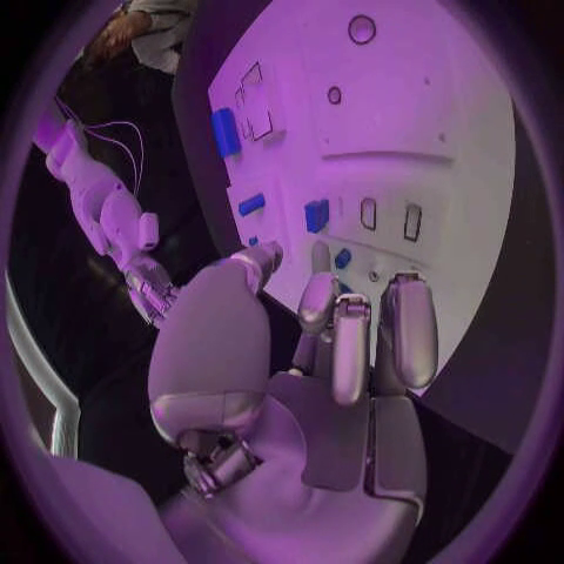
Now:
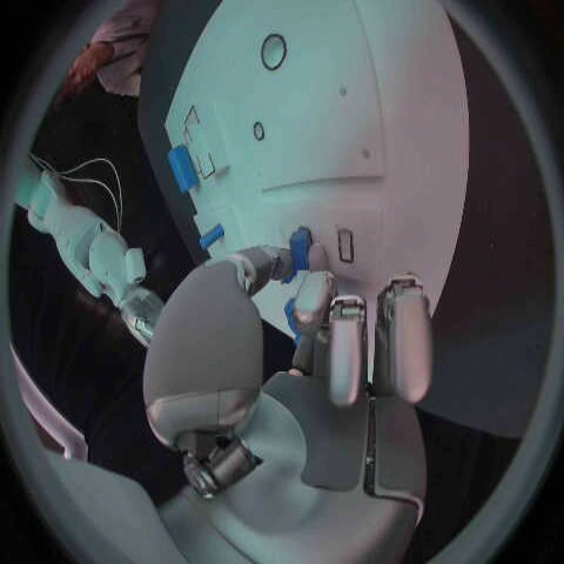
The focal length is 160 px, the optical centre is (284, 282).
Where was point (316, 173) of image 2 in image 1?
[393, 145]
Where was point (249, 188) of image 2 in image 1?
[309, 154]
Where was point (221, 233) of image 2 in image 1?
[261, 203]
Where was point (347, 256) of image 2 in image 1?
[411, 234]
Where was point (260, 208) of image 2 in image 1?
[318, 176]
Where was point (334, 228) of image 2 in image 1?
[404, 203]
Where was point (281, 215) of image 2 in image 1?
[343, 185]
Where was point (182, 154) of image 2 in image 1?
[228, 117]
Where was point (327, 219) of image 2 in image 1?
[396, 193]
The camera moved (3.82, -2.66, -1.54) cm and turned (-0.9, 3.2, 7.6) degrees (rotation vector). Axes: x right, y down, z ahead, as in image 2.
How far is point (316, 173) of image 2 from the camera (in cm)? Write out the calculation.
Same point in image 1: (393, 145)
Lens distortion: too large to triangulate
Depth by eye ~ 9.6 cm
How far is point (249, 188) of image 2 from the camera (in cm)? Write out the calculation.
Same point in image 1: (309, 154)
Lens distortion: too large to triangulate
Depth by eye ~ 15.1 cm
